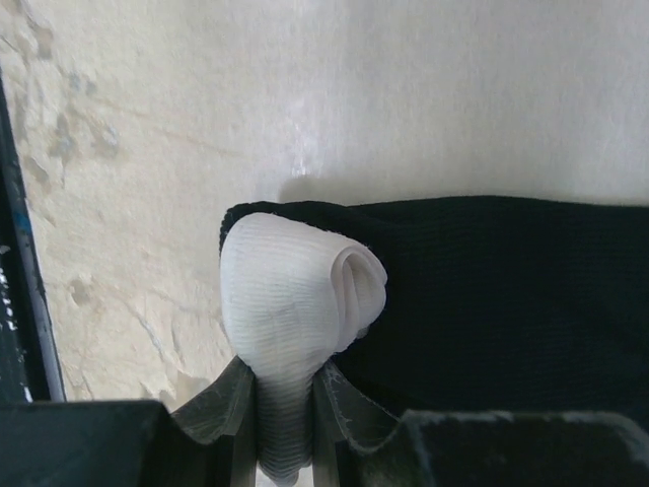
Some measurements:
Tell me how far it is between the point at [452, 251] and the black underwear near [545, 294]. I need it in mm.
28

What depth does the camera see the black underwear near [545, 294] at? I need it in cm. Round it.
13

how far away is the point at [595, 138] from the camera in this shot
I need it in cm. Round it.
12

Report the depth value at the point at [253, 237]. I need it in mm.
114

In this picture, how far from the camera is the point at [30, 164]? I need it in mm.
182

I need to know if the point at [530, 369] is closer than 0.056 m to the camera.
No

